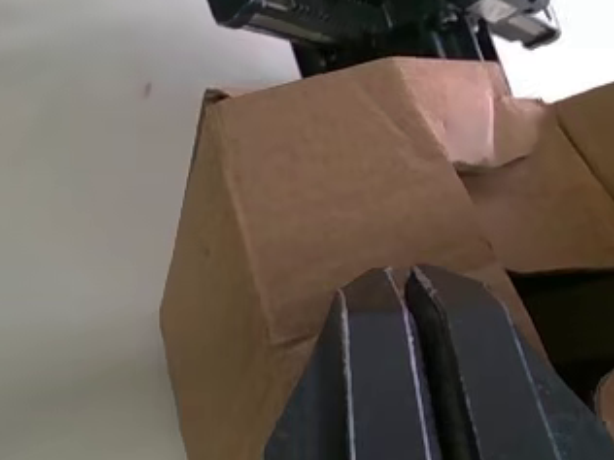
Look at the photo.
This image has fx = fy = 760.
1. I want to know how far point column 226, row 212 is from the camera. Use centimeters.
approx. 11.4 centimeters
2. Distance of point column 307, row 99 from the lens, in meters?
approx. 0.123 meters
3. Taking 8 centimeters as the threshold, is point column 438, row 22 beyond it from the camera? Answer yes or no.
yes
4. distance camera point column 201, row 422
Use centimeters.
approx. 13.2 centimeters
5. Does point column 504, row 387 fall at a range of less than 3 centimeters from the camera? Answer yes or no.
no
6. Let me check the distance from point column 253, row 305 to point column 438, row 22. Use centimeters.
approx. 10.0 centimeters
